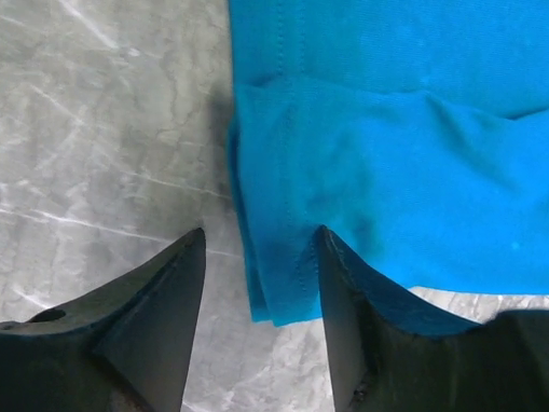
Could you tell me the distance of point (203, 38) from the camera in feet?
0.389

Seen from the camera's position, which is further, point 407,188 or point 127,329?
point 407,188

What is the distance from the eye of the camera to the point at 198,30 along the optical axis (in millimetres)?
117

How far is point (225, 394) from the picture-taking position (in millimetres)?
196

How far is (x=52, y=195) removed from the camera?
0.135 m

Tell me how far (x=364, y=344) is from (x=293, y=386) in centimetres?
14.1

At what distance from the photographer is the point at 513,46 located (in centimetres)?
13.3

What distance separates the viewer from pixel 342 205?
0.495ft

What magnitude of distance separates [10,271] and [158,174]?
0.063 metres

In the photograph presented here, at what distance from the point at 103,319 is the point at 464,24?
0.418 ft

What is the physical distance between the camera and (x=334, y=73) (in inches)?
5.05

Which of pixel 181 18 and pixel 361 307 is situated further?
pixel 181 18

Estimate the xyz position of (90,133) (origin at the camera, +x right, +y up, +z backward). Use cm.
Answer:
(-5.6, 2.2, -12.7)

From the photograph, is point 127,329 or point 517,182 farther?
point 517,182

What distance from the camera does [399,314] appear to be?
76 millimetres

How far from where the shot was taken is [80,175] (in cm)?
13.3

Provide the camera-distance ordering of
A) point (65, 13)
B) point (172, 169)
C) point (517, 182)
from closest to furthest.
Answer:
point (65, 13), point (172, 169), point (517, 182)

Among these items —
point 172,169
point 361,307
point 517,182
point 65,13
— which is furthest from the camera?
point 517,182

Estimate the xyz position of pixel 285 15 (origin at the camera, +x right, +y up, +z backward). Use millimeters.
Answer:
(3, 54, -118)

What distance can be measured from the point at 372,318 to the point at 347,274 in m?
0.027

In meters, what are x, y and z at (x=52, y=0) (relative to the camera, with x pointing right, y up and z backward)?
(-0.058, 0.054, -0.108)

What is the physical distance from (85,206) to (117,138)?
27 millimetres
